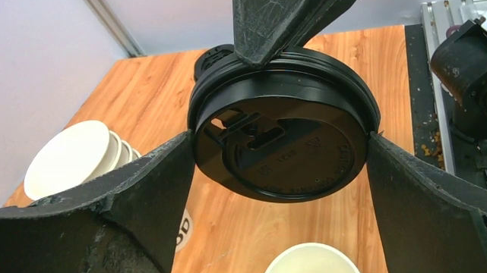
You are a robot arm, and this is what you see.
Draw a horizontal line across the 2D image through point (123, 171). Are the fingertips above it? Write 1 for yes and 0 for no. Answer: 1
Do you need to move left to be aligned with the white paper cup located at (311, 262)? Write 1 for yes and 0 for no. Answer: 0
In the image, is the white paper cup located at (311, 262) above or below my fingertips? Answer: below
